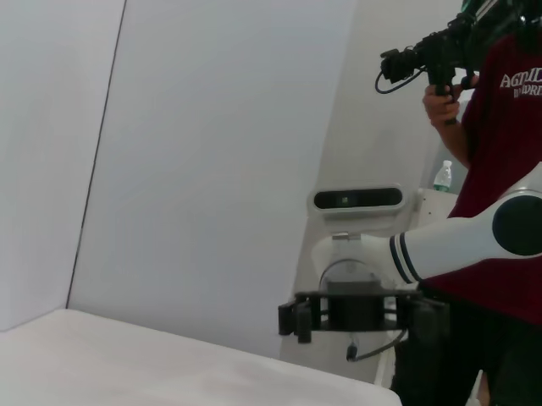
Query: quick q: pixel column 432, row 212 under 1000 mm from the cam?
A. No
B. Yes
Result: A
Query: quick q: pixel column 326, row 383 under 1000 mm from the cam?
A. No
B. Yes
Result: B
Query: quick q: pixel column 184, row 150 under 2000 mm from the cam?
A. No
B. Yes
Result: B
Query: quick q: pixel column 107, row 177 under 600 mm from the cam?
A. Yes
B. No
Result: B
Query: quick q: pixel column 129, row 24 under 350 mm from the cam?
A. Yes
B. No
Result: B
